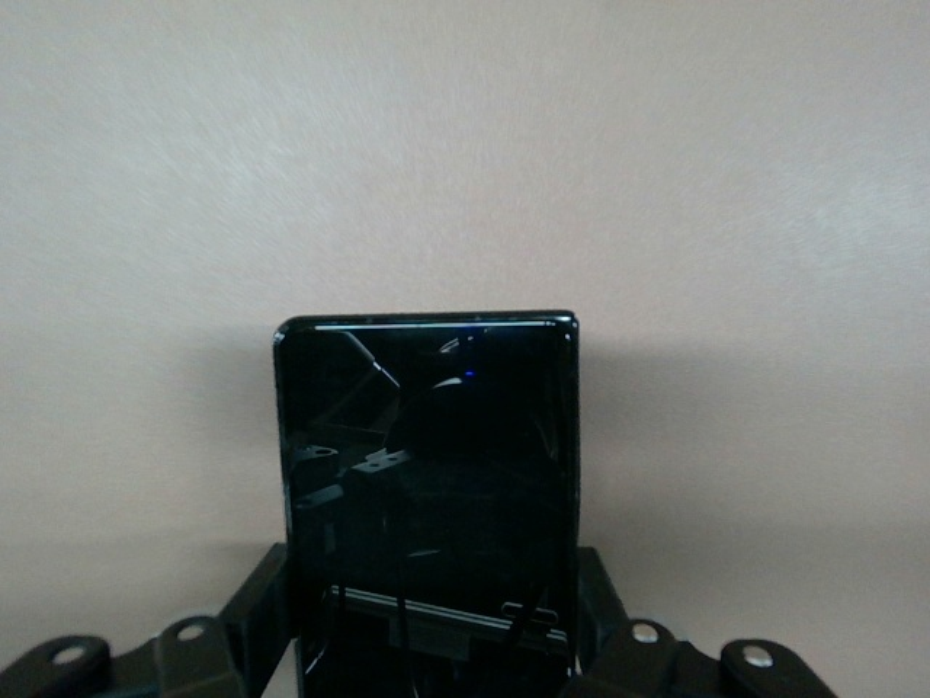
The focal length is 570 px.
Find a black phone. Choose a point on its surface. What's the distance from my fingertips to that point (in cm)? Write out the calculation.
Where the fingertips would meet: pixel (434, 568), depth ≈ 16.4 cm
Black phone: pixel (430, 425), depth ≈ 12.5 cm
Forward = object depth − fingertip depth = 12.5 − 16.4 = -3.9 cm
Right of the fingertips ≈ 0.2 cm
Down from the fingertips ≈ -4.7 cm
Straight-line distance = √(forward² + right² + down²) = √((-3.9)² + 0.2² + (-4.7)²) = 6.1 cm
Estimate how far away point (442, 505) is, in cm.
12.7
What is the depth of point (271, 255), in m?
0.16
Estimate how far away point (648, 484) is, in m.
0.18
